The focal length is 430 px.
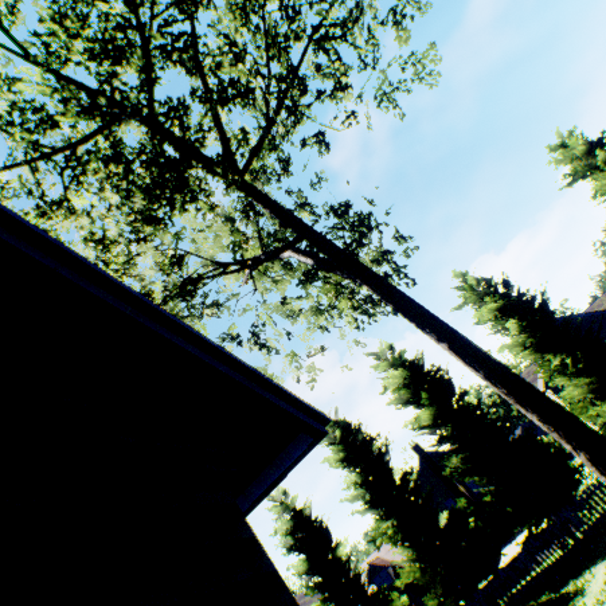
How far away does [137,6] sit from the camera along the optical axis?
37.3 ft

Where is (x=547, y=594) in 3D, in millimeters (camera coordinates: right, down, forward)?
(8237, 9911, 14524)

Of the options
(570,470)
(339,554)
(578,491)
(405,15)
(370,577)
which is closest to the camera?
(405,15)

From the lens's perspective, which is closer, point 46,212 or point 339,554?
point 46,212

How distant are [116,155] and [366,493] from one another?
19384 mm

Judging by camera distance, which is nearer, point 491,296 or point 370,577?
point 491,296

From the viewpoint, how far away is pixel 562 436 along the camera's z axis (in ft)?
29.1

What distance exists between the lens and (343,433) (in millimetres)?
23519

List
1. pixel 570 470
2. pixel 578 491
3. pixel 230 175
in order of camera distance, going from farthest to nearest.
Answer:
pixel 578 491 → pixel 570 470 → pixel 230 175

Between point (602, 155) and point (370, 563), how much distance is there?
42944mm

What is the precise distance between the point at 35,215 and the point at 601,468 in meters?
18.0

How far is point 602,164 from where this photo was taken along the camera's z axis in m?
24.1

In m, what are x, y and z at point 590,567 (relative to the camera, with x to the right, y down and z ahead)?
(9.00, 8.36, 13.58)

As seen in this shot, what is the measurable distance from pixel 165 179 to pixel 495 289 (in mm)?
18146

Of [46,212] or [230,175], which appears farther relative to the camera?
[46,212]

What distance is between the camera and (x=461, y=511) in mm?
20204

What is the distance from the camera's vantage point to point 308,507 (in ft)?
75.0

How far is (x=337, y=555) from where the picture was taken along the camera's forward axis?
73.1 ft

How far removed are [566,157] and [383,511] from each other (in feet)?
71.5

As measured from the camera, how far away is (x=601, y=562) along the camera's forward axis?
13.2 meters

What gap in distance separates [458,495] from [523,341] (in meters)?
28.5

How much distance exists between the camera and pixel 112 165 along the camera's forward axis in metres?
13.4

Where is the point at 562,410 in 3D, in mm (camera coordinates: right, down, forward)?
(5326, 2246, 9030)
